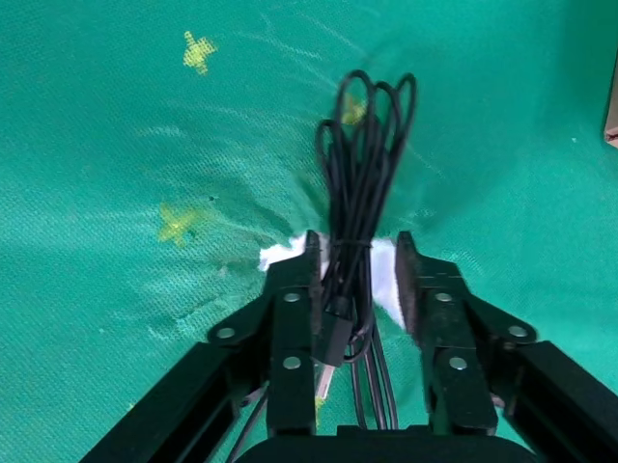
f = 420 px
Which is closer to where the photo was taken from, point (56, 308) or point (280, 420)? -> point (280, 420)
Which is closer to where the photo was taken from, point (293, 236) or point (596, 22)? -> point (293, 236)
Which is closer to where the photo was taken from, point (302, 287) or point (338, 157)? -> point (302, 287)
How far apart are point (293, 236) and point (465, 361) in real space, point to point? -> 102mm
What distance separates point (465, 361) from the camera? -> 82mm
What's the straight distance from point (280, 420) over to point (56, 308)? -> 119mm
